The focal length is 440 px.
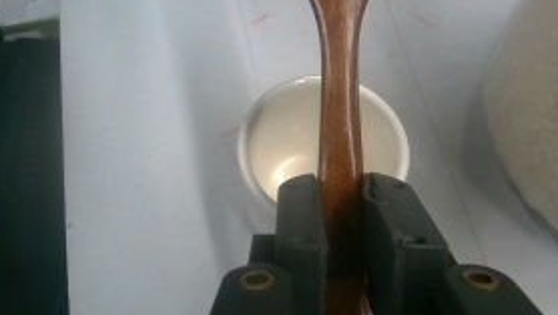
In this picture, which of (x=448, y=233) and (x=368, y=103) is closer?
(x=368, y=103)

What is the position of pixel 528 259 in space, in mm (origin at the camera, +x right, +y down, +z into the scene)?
(127, 52, 212)

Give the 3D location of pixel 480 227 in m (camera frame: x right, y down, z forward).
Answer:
(0.105, 0.037, 0.219)

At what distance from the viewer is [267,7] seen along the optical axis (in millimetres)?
279

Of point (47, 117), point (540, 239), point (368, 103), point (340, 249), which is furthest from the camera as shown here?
point (47, 117)

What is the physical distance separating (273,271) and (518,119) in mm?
166

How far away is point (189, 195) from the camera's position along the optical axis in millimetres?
226

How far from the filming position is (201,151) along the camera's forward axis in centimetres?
23.7

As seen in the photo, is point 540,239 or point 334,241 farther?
point 540,239

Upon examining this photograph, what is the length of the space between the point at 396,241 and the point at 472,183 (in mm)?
179

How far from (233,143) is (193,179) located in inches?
1.15

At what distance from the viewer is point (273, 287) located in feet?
0.219

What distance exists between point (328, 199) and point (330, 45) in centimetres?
3.8

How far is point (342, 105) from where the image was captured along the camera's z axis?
0.099 m

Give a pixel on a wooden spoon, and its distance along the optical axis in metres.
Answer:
(340, 67), 0.102 metres

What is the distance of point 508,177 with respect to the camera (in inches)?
9.11

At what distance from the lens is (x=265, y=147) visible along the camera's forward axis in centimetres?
18.7

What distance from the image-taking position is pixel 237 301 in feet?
0.209
